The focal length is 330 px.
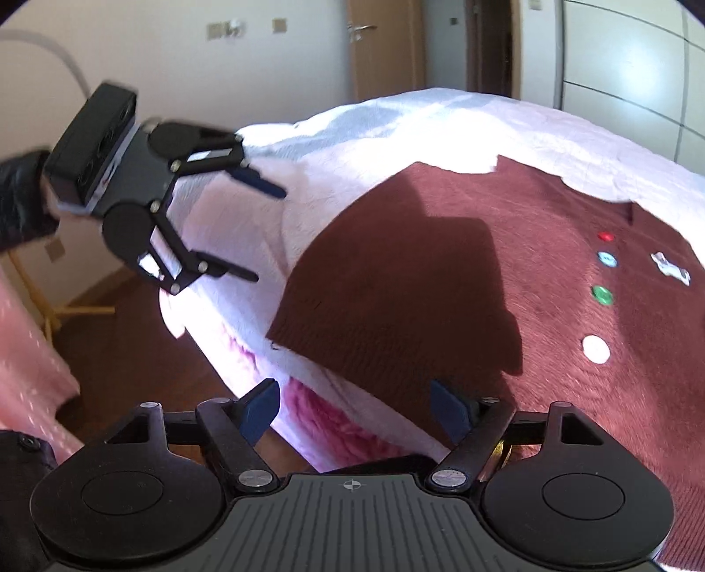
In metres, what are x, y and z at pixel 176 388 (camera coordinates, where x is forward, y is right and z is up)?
(0.859, -0.536, -0.250)

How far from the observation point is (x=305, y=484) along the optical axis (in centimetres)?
5.6

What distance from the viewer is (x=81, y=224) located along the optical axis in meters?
1.05

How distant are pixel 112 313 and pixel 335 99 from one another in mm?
1710

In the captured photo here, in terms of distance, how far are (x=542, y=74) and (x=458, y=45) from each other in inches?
58.31

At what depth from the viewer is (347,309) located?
9.03 inches

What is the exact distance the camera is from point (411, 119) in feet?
2.56

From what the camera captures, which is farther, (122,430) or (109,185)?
(109,185)

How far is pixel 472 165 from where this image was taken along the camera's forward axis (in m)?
0.50

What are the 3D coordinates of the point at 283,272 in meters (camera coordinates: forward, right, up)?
(0.277, -0.062, 0.028)

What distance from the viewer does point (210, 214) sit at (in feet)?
1.09

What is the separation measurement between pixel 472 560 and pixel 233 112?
1.77m

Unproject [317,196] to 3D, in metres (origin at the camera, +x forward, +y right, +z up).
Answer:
(0.370, -0.045, 0.128)

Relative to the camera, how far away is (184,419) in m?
0.08

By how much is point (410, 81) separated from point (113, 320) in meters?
2.35

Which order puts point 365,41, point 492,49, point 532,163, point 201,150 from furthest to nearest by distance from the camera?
point 492,49 → point 365,41 → point 532,163 → point 201,150

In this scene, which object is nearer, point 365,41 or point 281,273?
point 281,273

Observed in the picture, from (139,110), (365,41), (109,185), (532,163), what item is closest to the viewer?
(109,185)

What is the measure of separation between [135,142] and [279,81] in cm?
163.8

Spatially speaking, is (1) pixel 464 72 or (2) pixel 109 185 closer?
(2) pixel 109 185

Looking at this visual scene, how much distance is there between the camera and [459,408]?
0.315 feet

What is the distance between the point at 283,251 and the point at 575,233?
285mm

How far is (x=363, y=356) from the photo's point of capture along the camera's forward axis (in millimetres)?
206
